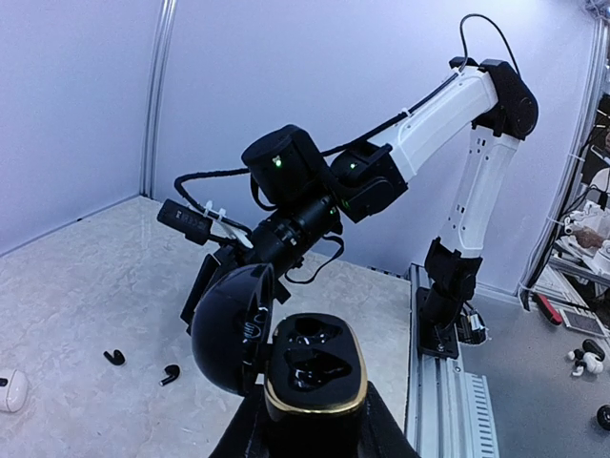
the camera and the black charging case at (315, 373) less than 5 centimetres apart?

No.

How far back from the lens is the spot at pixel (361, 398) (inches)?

2.5 inches from the camera.

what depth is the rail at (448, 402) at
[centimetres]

Close to 38.3 centimetres.

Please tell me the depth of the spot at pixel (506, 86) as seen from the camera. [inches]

It's about 13.8 inches away.

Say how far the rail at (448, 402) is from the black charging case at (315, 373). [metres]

That's roughly 0.415 metres.

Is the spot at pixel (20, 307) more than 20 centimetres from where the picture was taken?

Yes.

